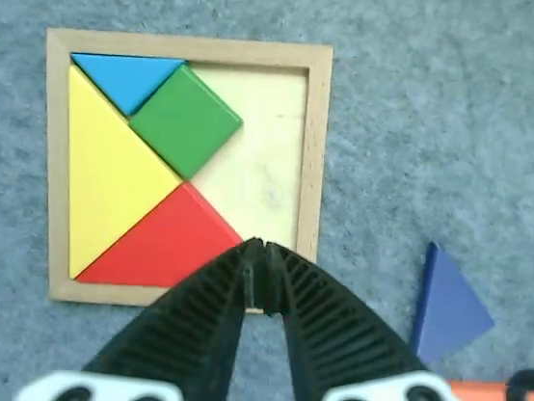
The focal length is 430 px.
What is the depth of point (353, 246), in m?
0.204
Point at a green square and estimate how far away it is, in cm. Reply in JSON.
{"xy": [185, 120], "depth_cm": 19.1}
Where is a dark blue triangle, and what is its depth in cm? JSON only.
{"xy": [447, 309], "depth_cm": 19.8}
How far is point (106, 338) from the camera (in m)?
0.210
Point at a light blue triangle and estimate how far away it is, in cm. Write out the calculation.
Pixel: (122, 76)
Endpoints: (124, 114), (128, 56)
Span in pixels = √((128 - 124)² + (114 - 56)²) = 58 px
True span ≈ 2.5 cm
Depth = focal length × true span / span in pixels = 430 × 2.5 / 58 = 18.5 cm
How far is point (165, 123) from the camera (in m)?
0.192
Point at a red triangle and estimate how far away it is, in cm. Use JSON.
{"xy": [161, 247], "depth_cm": 19.7}
